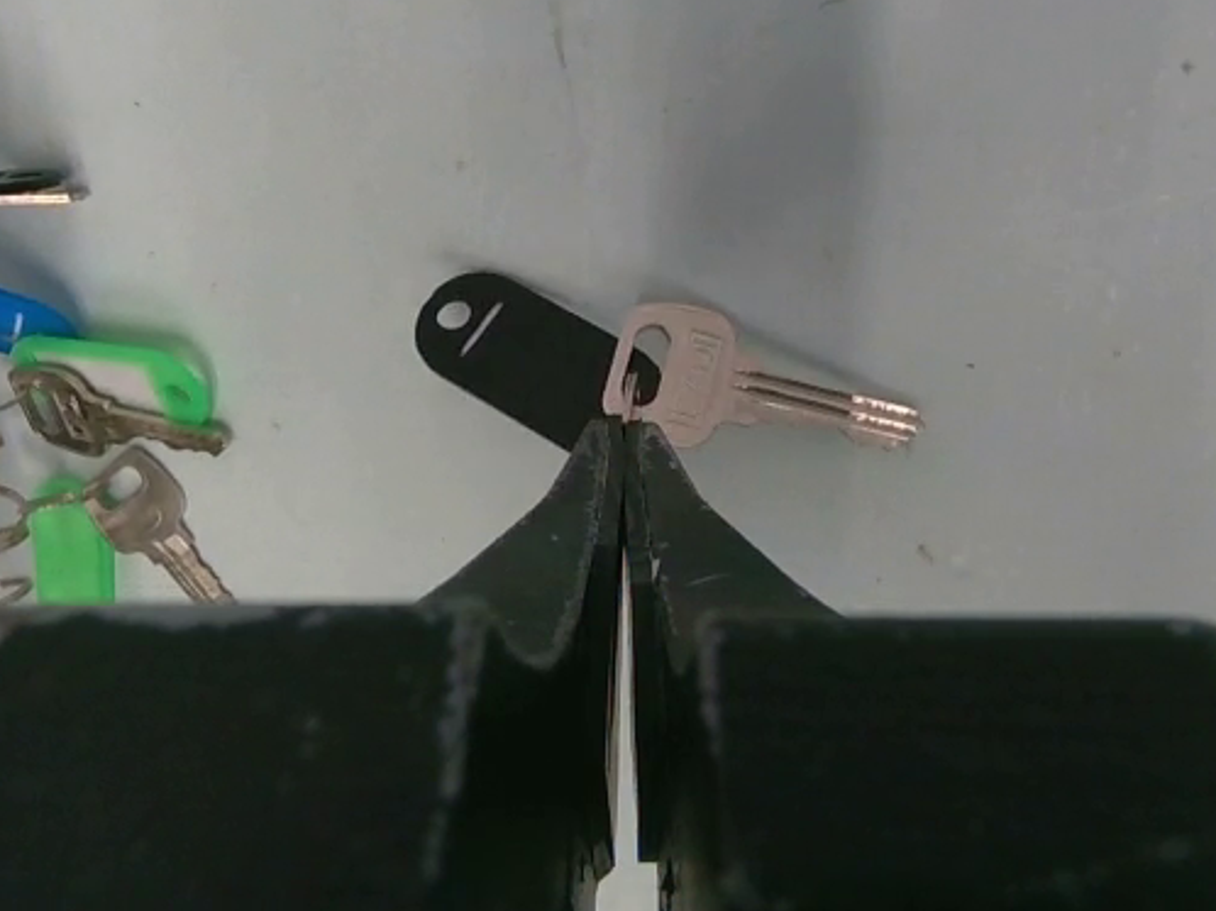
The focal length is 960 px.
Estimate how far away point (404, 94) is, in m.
0.176
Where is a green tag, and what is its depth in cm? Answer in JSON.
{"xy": [147, 379], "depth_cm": 20.1}
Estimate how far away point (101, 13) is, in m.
0.190
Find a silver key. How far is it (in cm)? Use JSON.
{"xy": [142, 526], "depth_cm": 21.6}
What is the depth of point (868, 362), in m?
0.163
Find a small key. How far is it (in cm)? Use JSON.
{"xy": [711, 382], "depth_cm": 16.8}
